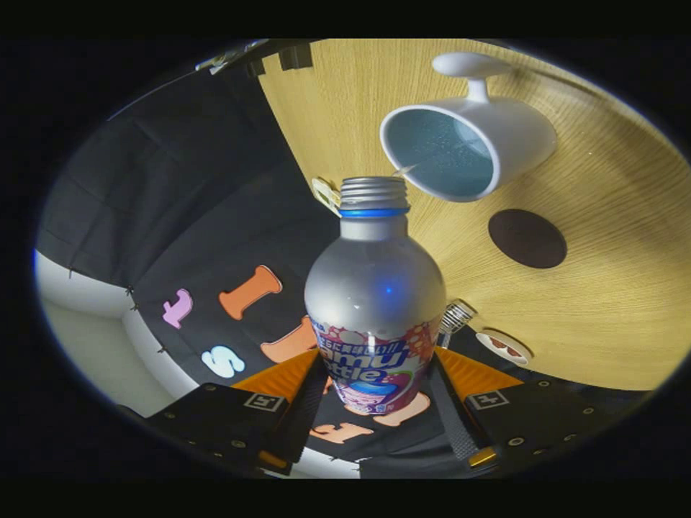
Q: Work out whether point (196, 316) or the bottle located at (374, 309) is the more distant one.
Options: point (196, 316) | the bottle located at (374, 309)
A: point (196, 316)
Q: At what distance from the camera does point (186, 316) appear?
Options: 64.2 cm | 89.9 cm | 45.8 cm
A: 64.2 cm
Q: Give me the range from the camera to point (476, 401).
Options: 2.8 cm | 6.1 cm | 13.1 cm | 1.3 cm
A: 6.1 cm
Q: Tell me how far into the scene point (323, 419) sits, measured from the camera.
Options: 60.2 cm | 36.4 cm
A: 60.2 cm
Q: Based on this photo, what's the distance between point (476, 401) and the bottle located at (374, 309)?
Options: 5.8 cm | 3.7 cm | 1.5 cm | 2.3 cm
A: 5.8 cm
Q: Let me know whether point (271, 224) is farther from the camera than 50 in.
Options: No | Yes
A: No
